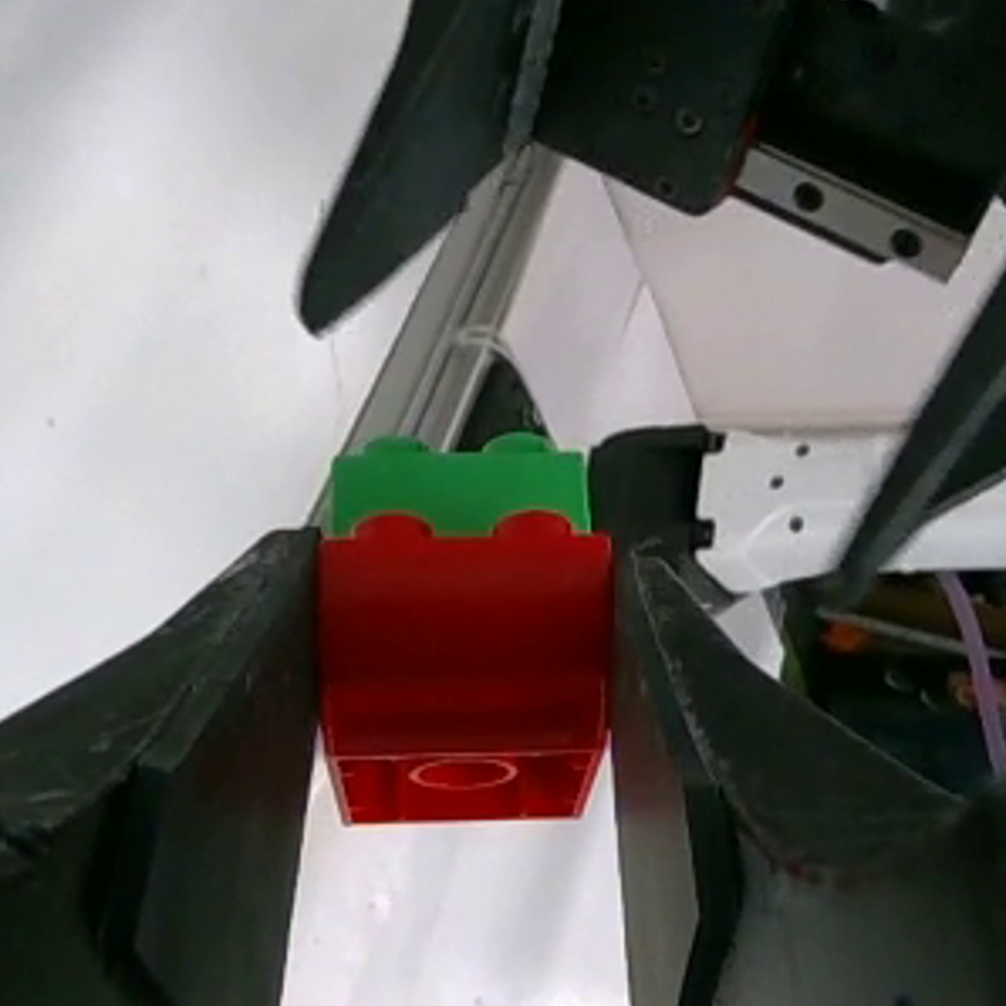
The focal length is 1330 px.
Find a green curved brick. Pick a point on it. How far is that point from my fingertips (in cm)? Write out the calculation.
Where the fingertips would meet: at (462, 576), depth ≈ 14.9 cm
Green curved brick: at (521, 474), depth ≈ 16.3 cm
Ahead = object depth − fingertip depth = 16.3 − 14.9 = 1.4 cm
Right of the fingertips ≈ 0.7 cm
Down from the fingertips ≈ -1.1 cm
Total distance = √(ahead² + right² + down²) = √(1.4² + 0.7² + (-1.1)²) = 1.9 cm
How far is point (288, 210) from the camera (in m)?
0.579
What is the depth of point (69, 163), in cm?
46.2
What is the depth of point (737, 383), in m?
0.995
